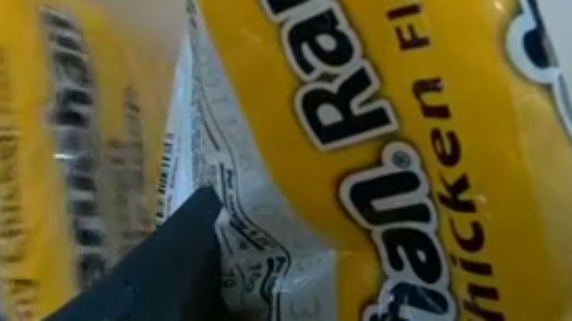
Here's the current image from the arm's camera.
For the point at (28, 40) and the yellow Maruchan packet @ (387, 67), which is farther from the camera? the point at (28, 40)
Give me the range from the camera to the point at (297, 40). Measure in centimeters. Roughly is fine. 7 cm
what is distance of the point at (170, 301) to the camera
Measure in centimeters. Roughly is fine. 7 cm
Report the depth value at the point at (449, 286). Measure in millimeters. 67 mm
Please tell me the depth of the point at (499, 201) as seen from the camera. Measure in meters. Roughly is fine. 0.06 m
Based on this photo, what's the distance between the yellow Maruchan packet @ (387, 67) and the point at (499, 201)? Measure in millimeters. 16 mm
